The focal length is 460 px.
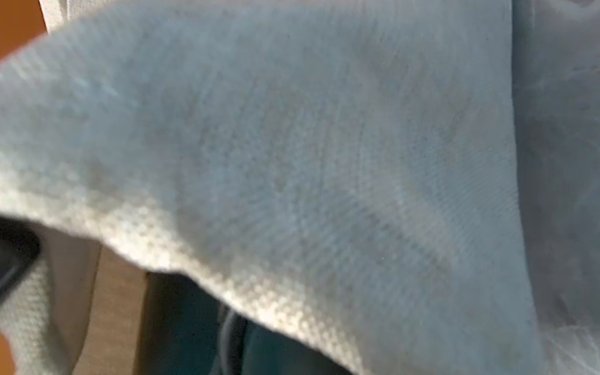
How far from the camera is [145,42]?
7.2cm

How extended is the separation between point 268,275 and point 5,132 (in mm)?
36

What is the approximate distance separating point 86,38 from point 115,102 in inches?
0.45

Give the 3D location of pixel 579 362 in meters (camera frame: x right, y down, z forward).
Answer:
(0.100, 0.059, 0.154)

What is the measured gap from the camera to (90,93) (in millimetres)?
65

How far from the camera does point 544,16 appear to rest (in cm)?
18.1

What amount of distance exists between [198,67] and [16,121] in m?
0.024

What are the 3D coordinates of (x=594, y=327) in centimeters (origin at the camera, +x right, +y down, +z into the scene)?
(10.4, 4.6, 15.2)

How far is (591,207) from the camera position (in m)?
0.157

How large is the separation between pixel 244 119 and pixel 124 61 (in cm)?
1.8

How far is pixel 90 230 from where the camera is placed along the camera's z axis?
0.063m

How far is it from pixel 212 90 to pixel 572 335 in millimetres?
155

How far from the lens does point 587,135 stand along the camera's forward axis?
16.1 centimetres

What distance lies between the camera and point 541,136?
17.6 cm

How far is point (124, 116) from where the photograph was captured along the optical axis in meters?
0.065

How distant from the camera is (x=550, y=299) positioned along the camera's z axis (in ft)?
0.543

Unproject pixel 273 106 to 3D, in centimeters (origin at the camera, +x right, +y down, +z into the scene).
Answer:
(-0.4, -1.2, 7.4)
